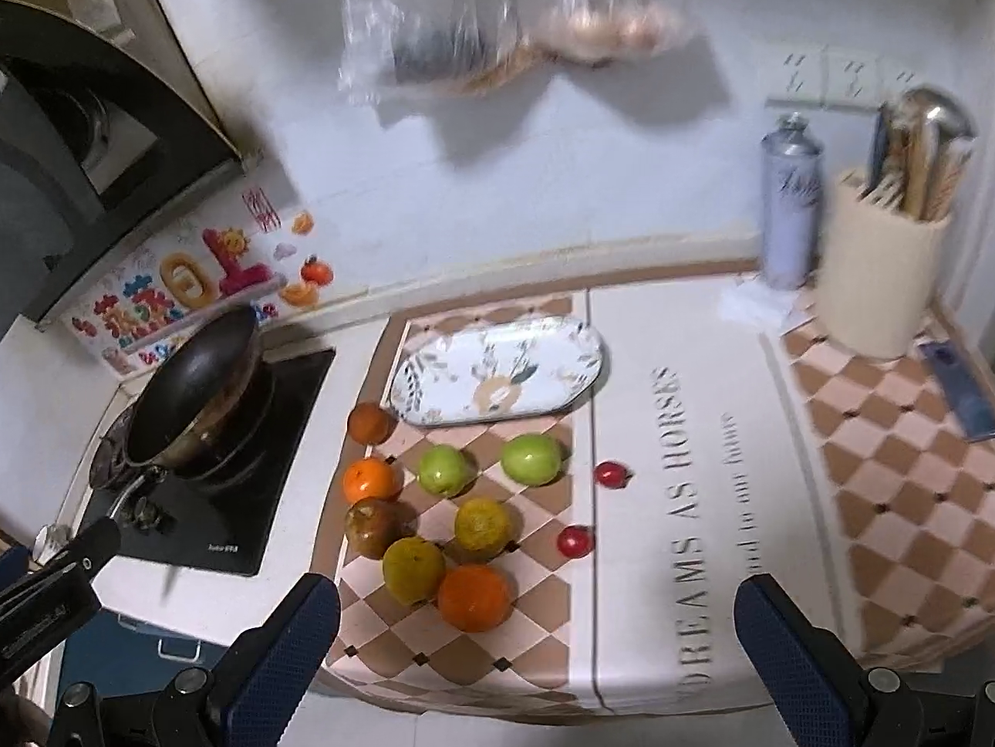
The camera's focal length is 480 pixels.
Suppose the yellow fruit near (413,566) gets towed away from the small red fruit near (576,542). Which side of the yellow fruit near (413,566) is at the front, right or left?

Left

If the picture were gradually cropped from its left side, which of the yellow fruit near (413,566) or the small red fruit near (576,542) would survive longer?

The small red fruit

